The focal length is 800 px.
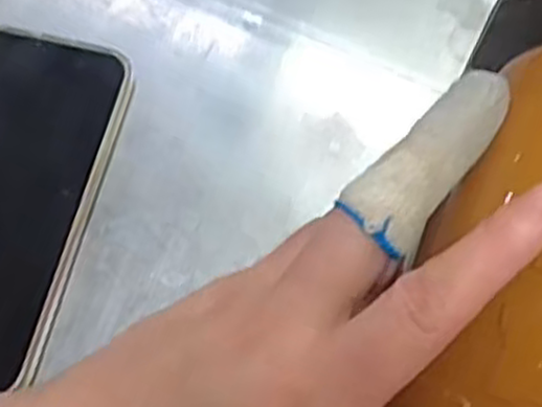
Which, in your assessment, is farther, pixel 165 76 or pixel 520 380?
pixel 165 76

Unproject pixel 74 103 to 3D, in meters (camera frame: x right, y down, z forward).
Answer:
(-0.085, -0.043, 0.345)

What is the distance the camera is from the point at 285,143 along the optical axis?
35.2 centimetres

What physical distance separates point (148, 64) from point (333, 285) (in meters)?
0.19

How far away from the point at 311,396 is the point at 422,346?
0.03m

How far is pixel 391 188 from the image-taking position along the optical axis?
21.3 centimetres

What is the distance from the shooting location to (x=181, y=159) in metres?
0.35

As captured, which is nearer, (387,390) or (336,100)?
(387,390)

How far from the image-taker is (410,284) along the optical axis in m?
0.20

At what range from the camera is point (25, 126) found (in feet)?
1.13

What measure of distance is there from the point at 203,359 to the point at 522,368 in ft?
0.27

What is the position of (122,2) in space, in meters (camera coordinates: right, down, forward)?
(-0.070, -0.096, 0.381)

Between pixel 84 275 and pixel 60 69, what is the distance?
92mm

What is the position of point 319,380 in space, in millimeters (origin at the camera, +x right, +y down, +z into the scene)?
(12, 44, 200)

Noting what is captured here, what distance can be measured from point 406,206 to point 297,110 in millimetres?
152

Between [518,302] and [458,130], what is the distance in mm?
49

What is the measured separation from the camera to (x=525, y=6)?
27.4 centimetres

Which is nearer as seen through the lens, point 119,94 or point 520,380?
point 520,380

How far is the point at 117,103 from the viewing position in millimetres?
347

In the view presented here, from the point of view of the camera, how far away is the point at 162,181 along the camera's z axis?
13.73 inches

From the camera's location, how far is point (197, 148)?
0.35 metres
